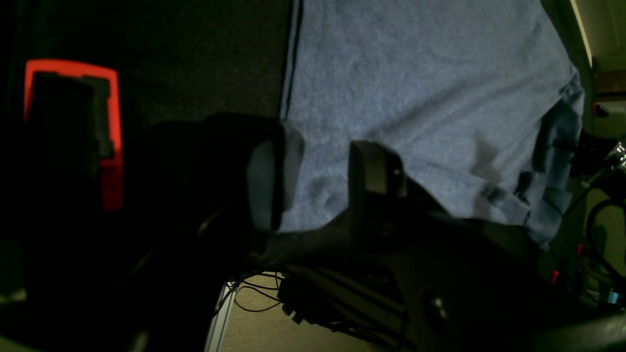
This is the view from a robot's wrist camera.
The estimated depth of point column 312, row 96 from the camera is 16.0cm.
For point column 134, row 36 versus point column 269, row 60, closer to the camera is point column 134, row 36.
In camera coordinates, point column 198, row 99 has a depth of 12.8cm.
